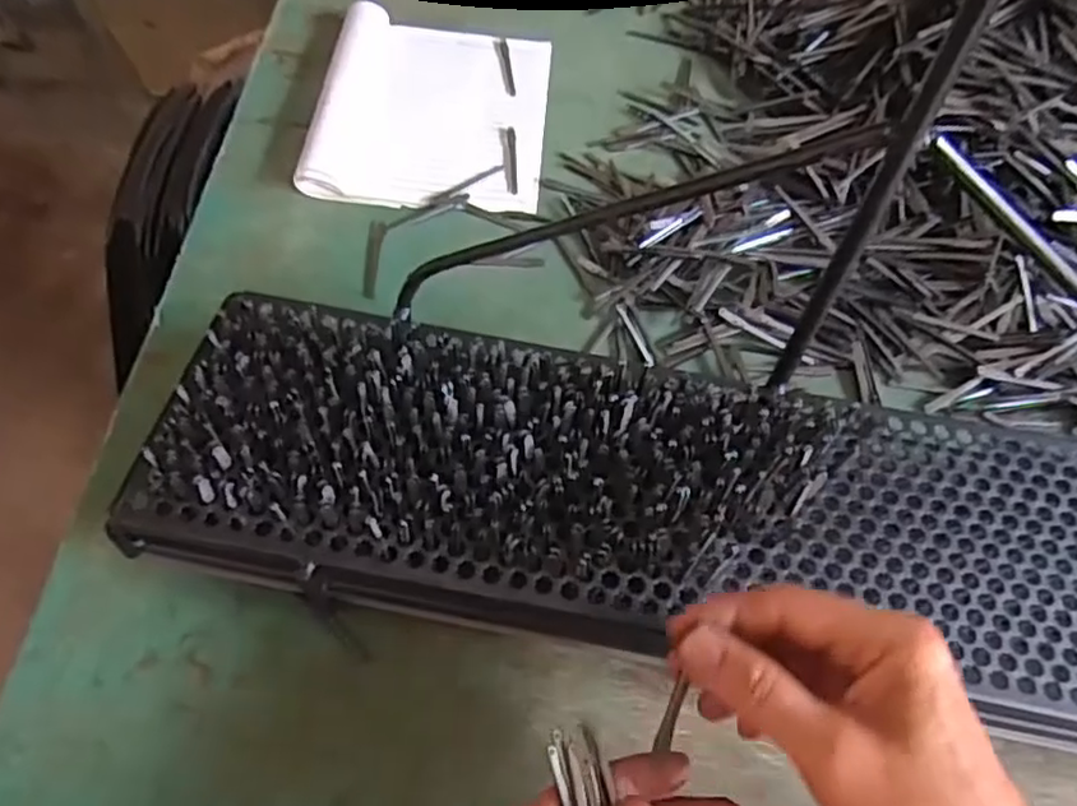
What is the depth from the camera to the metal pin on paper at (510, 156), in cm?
57.4
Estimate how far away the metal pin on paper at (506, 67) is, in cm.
62.8
